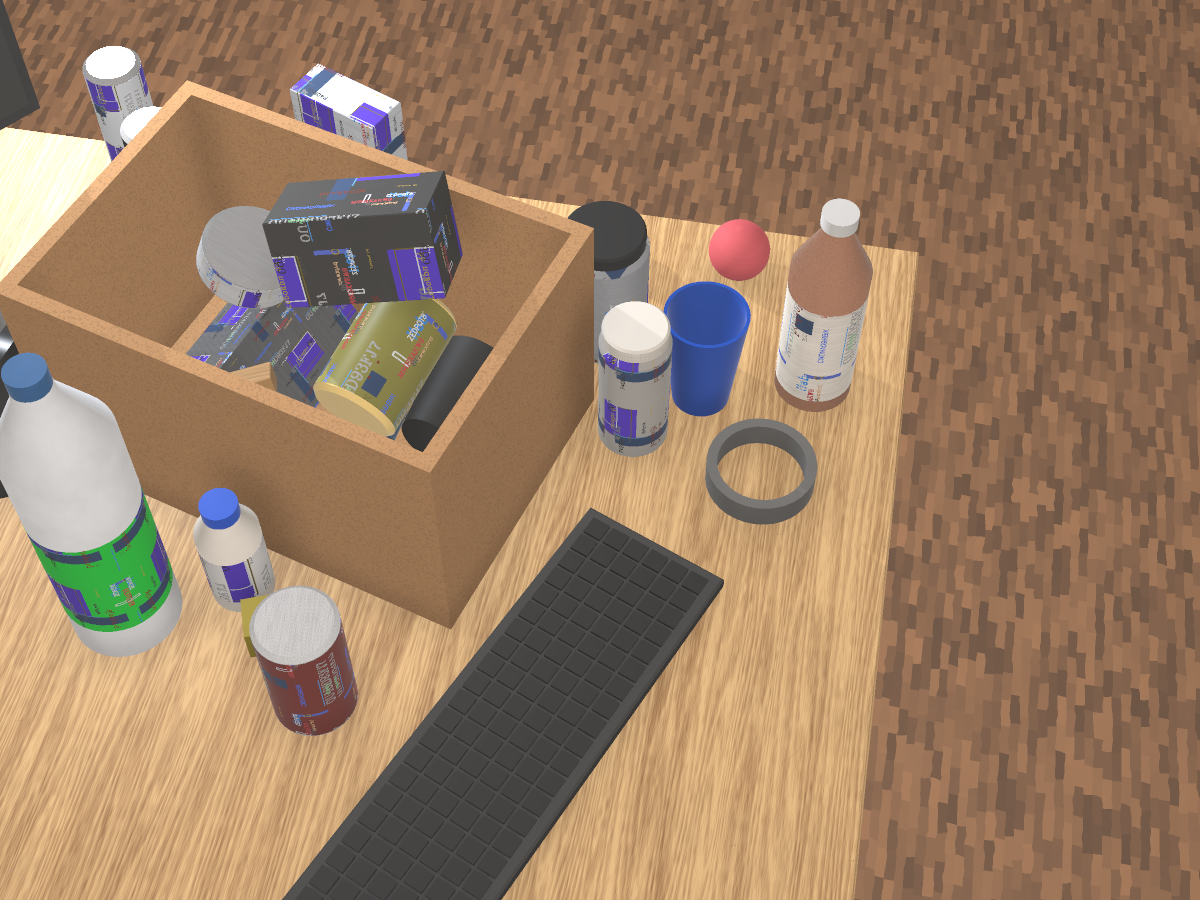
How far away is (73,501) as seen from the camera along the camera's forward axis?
3.875 ft

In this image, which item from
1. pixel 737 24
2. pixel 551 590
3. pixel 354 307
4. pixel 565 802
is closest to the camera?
pixel 565 802

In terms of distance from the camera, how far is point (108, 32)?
10.478 ft

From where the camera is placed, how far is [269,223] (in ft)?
4.268

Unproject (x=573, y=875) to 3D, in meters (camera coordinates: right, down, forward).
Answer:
(-0.019, 0.312, 1.250)

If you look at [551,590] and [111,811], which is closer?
[111,811]

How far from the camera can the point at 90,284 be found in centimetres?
138.2

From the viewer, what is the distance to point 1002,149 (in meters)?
3.022

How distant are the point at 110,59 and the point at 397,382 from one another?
1.585 feet

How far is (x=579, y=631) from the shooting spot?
1350 mm

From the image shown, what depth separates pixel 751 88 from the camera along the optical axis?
10.208 ft

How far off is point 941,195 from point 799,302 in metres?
1.646

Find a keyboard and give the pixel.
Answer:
(518, 725)

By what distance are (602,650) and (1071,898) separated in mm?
1147

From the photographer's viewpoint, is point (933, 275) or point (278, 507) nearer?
point (278, 507)

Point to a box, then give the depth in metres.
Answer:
[364, 240], 1.298 metres

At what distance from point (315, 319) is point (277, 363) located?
5.7cm

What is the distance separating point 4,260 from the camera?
5.251 feet

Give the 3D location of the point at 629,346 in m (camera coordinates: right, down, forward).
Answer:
(0.023, -0.082, 1.356)
